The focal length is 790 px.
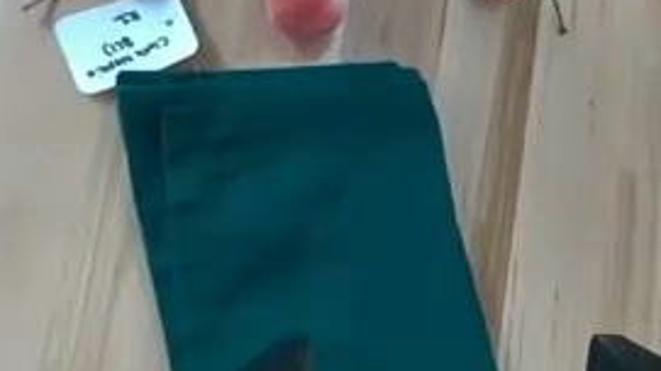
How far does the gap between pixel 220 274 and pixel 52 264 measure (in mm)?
63

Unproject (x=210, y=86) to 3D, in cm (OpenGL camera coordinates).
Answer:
(-4.6, 3.8, -31.8)

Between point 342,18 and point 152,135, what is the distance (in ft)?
0.331

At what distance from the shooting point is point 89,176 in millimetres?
314

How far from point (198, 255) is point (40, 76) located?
9.5 centimetres

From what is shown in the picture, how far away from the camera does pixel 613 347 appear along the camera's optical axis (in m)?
0.098

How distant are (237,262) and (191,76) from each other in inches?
3.00

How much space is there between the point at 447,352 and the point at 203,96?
14.0cm

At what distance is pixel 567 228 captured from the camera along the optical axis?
344 mm

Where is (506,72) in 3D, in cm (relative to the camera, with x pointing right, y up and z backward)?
(8.0, 5.1, -35.7)

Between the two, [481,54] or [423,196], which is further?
[481,54]

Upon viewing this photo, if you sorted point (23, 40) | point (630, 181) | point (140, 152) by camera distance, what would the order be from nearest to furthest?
point (140, 152) < point (23, 40) < point (630, 181)

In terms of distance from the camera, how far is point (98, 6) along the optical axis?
33.1 cm

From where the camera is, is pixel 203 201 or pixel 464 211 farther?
pixel 464 211

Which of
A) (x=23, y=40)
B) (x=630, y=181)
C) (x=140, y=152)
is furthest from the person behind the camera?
(x=630, y=181)

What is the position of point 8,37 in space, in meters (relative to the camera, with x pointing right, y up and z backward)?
(-0.125, 0.057, -0.322)

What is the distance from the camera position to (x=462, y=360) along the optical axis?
312mm

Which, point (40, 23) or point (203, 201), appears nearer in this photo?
point (203, 201)

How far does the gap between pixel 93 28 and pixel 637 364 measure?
0.283m

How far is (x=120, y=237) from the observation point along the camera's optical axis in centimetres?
31.0

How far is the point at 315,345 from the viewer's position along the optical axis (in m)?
0.303

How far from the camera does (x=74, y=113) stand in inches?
12.56

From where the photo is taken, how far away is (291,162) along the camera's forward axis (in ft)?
1.044
